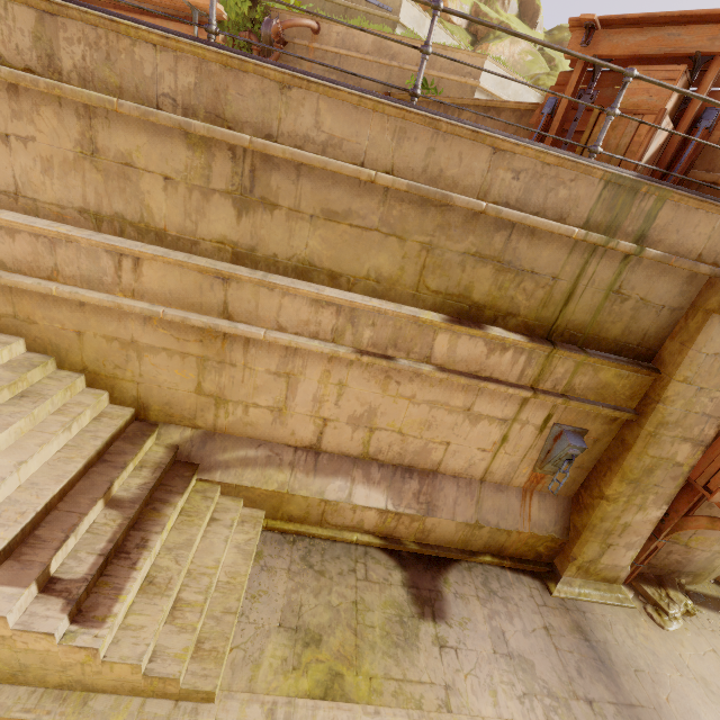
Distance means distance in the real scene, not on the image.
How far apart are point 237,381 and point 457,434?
11.0 feet

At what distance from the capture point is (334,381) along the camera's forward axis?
5.09 meters

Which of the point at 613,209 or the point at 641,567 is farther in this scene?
the point at 641,567

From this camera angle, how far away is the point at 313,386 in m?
5.11

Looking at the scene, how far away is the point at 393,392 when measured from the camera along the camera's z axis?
5.17 meters

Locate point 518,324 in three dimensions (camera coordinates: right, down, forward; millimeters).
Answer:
(2173, -487, 4949)

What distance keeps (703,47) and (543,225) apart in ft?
10.6

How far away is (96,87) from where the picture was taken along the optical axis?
3.72 m

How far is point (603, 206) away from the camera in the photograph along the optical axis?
4293mm

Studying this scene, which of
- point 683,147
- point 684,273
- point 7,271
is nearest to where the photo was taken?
point 7,271

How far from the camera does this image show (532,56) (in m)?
15.9

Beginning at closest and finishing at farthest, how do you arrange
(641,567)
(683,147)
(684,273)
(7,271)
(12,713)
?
(12,713), (7,271), (684,273), (683,147), (641,567)

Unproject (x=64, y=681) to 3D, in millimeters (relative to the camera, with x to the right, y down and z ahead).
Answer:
(-2868, 3119, 3496)

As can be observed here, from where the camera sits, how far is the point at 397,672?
4.41 m

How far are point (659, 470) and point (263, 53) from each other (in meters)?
12.7

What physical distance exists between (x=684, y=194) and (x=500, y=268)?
217 centimetres

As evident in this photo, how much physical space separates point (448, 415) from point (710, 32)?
5.86 metres

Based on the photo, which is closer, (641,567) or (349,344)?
(349,344)

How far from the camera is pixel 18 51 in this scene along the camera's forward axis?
3.58 m

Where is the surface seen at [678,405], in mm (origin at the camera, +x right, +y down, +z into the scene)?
(4385, 626, 4949)

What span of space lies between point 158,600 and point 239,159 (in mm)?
4893

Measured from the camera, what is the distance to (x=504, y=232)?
4.41 metres

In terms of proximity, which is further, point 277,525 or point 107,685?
point 277,525
